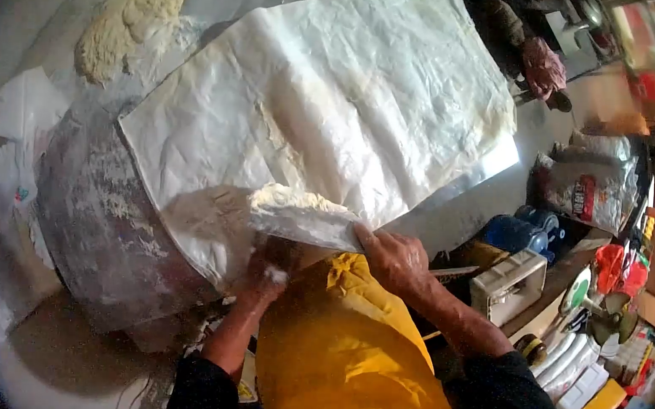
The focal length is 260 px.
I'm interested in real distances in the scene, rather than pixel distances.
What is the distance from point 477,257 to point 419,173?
956mm

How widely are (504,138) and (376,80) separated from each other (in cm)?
32.6

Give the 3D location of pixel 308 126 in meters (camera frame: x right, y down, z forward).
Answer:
(-0.034, -0.133, 0.429)

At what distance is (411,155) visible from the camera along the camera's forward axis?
0.469 m

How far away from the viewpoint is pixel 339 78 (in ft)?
1.410

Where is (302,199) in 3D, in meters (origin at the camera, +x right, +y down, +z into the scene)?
(-0.042, -0.007, 0.422)

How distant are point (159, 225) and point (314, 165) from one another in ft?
1.167

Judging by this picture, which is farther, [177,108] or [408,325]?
[408,325]

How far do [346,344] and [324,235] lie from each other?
0.186m

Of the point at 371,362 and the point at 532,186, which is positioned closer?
the point at 371,362

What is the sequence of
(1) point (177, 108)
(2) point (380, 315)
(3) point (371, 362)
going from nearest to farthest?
(3) point (371, 362) < (1) point (177, 108) < (2) point (380, 315)

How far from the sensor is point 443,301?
344mm

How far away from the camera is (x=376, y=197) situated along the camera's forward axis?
18.52 inches

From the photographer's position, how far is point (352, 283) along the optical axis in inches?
23.32

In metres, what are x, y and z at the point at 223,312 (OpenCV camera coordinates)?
(-0.231, 0.239, 0.503)

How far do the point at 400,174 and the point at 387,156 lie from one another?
0.043 metres

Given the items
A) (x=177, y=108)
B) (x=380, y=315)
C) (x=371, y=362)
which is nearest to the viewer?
(x=371, y=362)

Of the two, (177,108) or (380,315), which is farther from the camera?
(380,315)

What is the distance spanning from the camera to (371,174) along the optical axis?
18.29 inches

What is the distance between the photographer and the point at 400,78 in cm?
44.3

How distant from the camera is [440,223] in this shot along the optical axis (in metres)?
1.336

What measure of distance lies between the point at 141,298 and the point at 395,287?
0.617 meters

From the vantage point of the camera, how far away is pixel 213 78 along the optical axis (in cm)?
40.8
